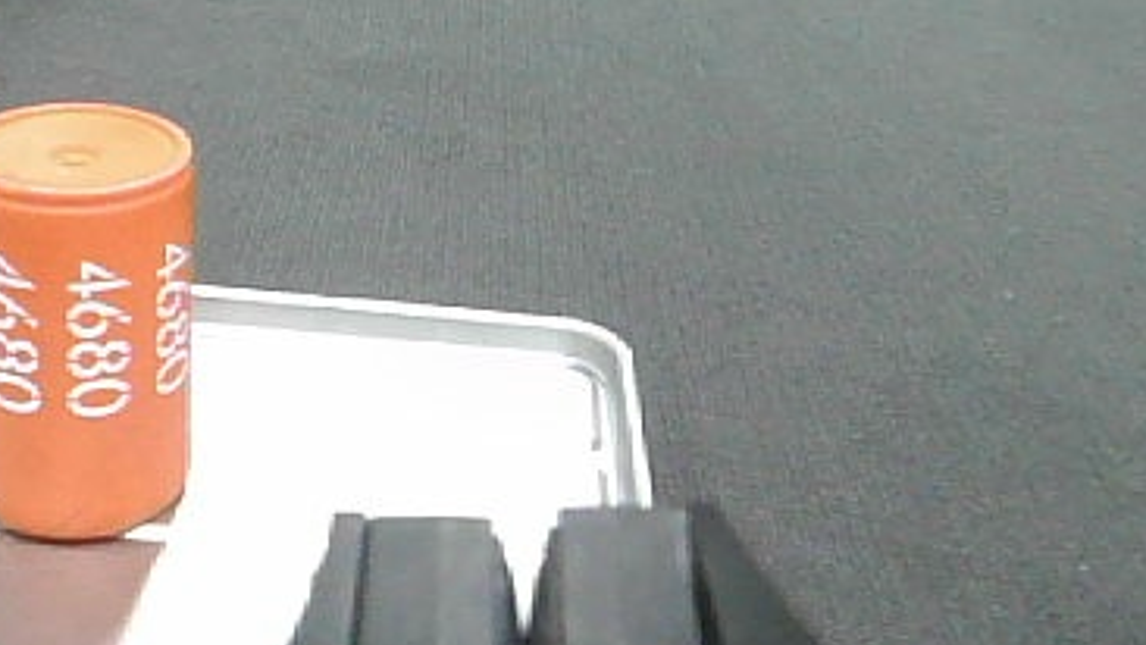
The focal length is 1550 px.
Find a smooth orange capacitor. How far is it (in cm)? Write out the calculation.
Location: (73, 189)
Edges: (73, 104), (73, 540)
Apparent span = 540 - 104 = 436 px
Real span ≈ 8.9 cm
Depth = focal length × real span / apparent span = 1550 × 8.9 / 436 = 31.6 cm
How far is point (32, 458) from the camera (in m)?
0.310
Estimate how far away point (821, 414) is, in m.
0.397
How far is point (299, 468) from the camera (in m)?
0.349
